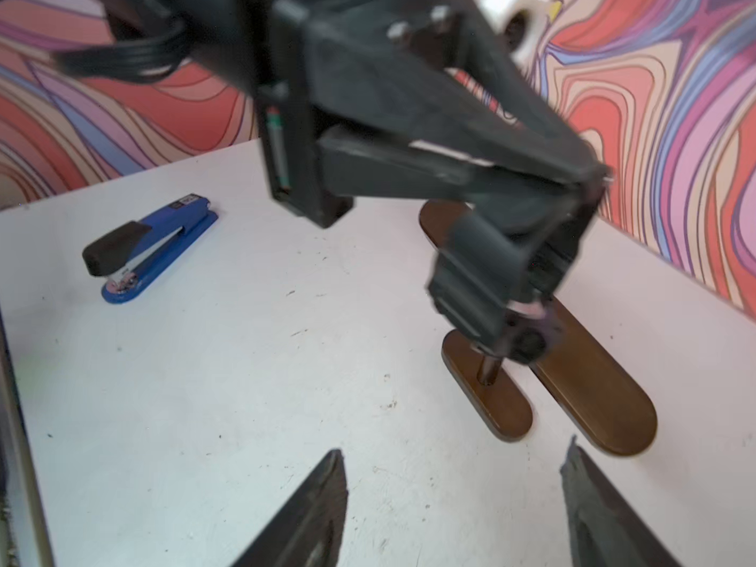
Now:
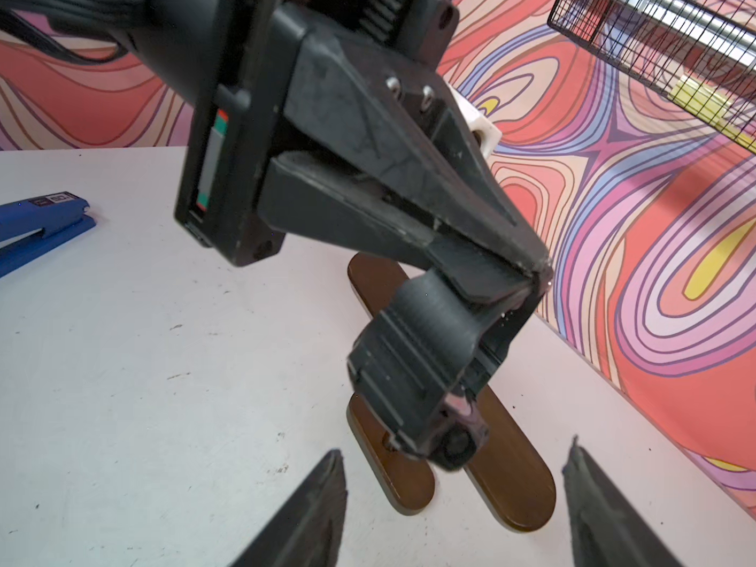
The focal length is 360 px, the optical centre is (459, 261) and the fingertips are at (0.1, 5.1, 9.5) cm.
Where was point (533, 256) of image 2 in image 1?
[570, 168]
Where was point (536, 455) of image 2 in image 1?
[629, 382]
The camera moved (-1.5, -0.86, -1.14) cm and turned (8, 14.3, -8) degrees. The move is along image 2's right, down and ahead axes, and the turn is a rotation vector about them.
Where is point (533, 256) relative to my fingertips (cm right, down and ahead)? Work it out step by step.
Match in image 1: (570, 168)
Lens distortion: small
With the camera's turn undone = (570, 168) rotated by (-8, -14.3, 8) degrees = (483, 232)
Disparity in x = 483 - 533 = -50 px
Pixels from centre = 483 - 459 = 24 px
Depth = (focal length * move right - pixels from centre * move ahead) / disparity = (360 * (-1.5) - 24 * (-1.14)) / (-50) = (-540 - (-27.36)) / (-50) = -512.64 / (-50) = 10.3 cm
Right of the camera = (x - centre x) * depth / focal length = (533 - 459) * 10.3 / 360 = 2.1 cm
Down from the camera = (y - centre y) * depth / focal length = (256 - 261) * 10.3 / 360 = -0.1 cm
Offset = (right, down, depth) - fingertips = (2.1, -0.1, 10.3) - (0.1, 5.1, 9.5) = (2.0, -5.2, 0.8) cm
Between the fingers? no
